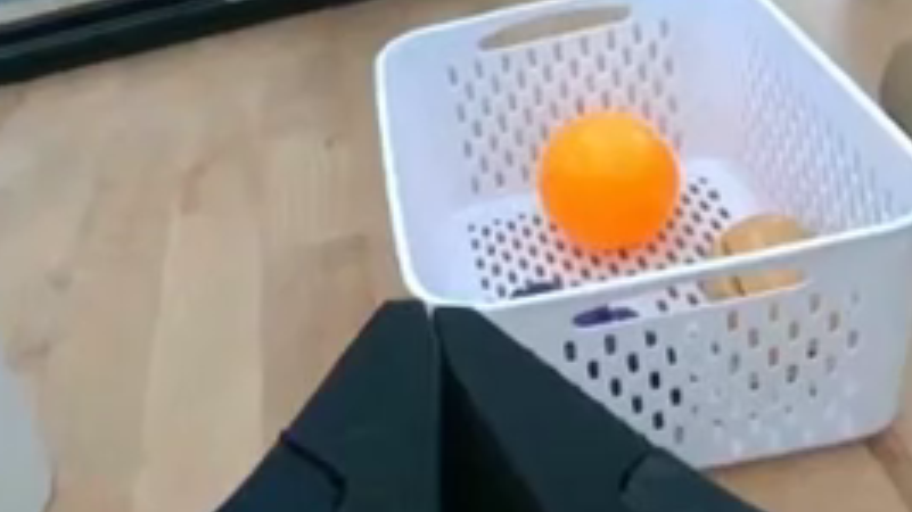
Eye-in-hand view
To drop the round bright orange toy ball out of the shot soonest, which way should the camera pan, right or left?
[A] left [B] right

A

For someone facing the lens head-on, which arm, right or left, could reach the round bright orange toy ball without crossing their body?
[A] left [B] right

A

